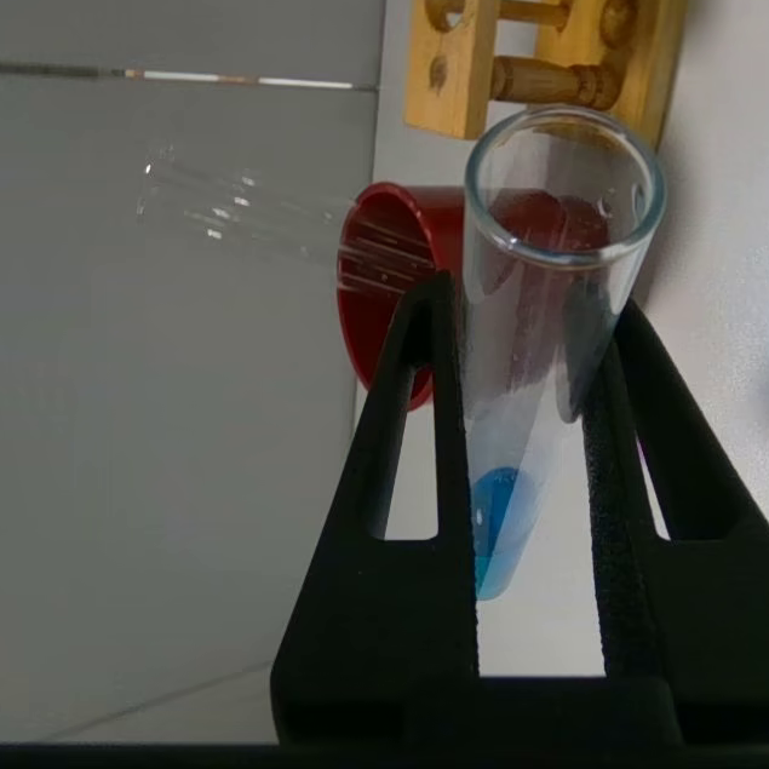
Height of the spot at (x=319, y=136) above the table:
3.7 cm
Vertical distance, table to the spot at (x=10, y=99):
19.3 cm
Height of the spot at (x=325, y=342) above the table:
2.5 cm
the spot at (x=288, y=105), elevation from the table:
5.6 cm
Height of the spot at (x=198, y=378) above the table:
10.7 cm
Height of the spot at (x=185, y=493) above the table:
11.5 cm
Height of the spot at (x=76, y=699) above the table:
18.7 cm
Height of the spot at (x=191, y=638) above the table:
11.2 cm
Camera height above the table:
22.0 cm
